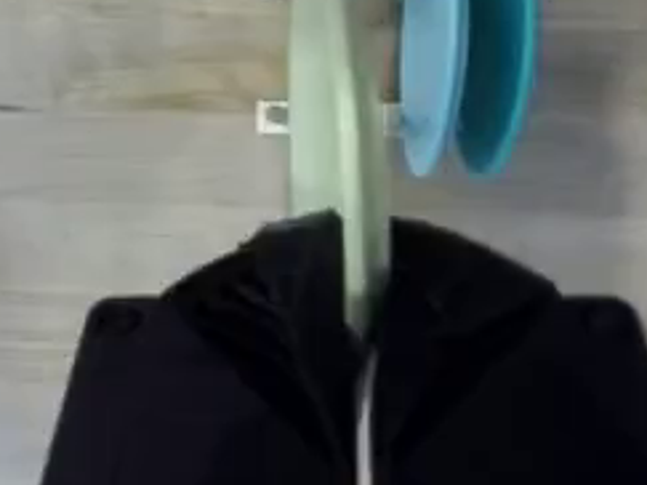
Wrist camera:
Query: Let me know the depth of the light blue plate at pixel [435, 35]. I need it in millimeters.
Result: 381 millimeters
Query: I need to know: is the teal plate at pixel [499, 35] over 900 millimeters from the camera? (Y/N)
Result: N
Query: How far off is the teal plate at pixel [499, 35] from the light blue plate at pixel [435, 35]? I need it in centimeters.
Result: 2.5 centimeters
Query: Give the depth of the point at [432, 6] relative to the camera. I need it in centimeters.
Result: 38.7 centimeters
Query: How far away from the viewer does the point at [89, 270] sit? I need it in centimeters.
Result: 48.4 centimeters
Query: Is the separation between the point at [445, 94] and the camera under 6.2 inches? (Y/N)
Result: N
